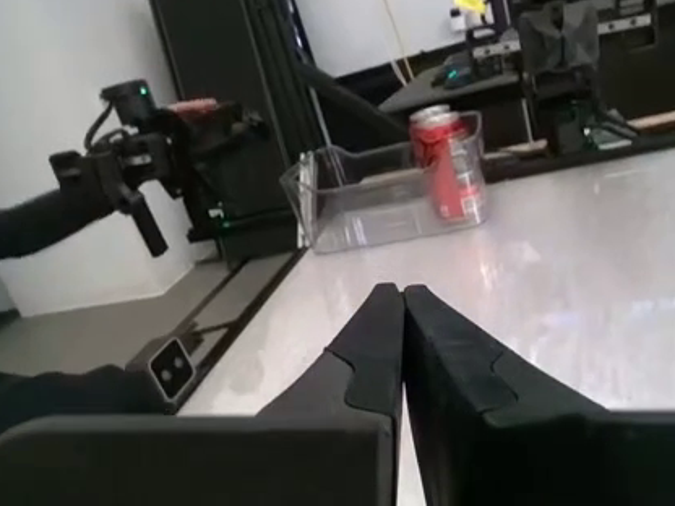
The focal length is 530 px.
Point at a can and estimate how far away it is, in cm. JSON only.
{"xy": [448, 156], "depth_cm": 60.4}
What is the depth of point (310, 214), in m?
0.686
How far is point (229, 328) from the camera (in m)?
0.573
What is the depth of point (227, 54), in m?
2.920
